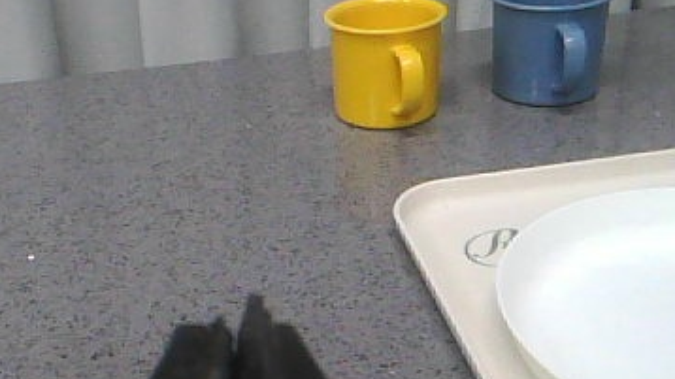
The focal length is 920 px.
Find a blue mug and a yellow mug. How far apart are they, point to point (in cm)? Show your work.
Blue mug: pixel (549, 16), depth ~ 56.3 cm
Yellow mug: pixel (385, 42), depth ~ 55.2 cm
Gap in the image plane ~ 10.2 cm
Depth gap = 56.3 - 55.2 = 1.1 cm
Straight-line distance = sqrt(gap in the image plane**2 + depth gap**2) = sqrt(10.2**2 + 1.1**2) = 10.3 cm
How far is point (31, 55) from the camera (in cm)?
71.8
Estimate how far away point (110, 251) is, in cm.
47.5
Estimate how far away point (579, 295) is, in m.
0.402
